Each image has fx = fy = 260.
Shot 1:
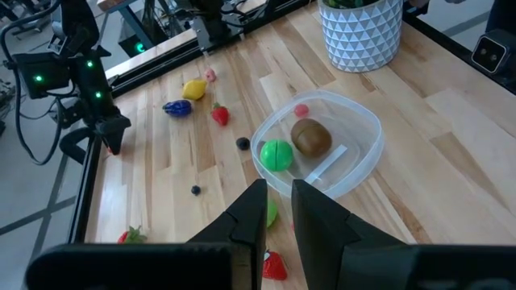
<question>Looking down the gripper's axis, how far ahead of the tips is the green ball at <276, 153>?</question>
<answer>It's 25.3 cm.</answer>
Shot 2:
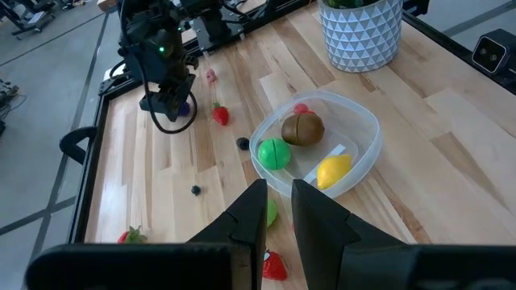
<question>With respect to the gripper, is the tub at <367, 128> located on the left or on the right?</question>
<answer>Right for the tub at <367, 128>.</answer>
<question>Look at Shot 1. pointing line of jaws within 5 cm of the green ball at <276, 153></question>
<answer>Nope</answer>
